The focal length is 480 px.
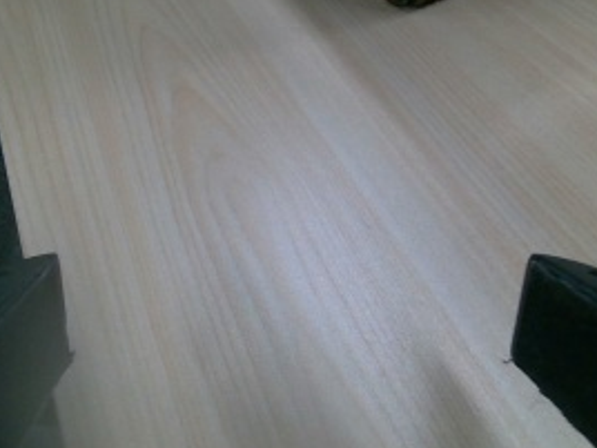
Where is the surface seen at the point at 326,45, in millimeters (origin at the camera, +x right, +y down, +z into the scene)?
(10, -68, 190)

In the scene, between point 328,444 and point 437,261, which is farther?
point 437,261

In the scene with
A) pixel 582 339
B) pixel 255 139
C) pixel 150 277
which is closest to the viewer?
pixel 582 339

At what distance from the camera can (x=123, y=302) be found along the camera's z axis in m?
0.139

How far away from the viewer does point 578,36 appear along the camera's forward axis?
18.7 cm

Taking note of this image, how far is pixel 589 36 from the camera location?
7.34 inches

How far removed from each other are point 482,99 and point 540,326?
4.14 inches

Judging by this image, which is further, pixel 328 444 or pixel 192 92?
pixel 192 92

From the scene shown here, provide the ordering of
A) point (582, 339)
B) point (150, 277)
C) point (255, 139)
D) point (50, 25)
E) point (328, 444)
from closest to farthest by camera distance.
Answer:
point (582, 339)
point (328, 444)
point (150, 277)
point (255, 139)
point (50, 25)

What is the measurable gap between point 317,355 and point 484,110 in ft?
0.332

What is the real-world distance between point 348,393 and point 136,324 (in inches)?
2.45

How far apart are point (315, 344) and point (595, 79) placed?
13.3 cm

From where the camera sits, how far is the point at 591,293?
0.261 ft

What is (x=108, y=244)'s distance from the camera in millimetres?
149

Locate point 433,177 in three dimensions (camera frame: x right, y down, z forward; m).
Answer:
(0.042, -0.014, 0.158)

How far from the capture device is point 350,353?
130 mm

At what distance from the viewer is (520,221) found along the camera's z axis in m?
0.149

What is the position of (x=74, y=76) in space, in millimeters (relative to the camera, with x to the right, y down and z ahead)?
(-91, -60, 189)

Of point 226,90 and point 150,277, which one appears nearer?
point 150,277

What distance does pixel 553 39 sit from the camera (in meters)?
0.187

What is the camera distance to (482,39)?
18.8cm

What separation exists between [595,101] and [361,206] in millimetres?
87

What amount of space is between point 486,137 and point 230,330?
10.3 cm
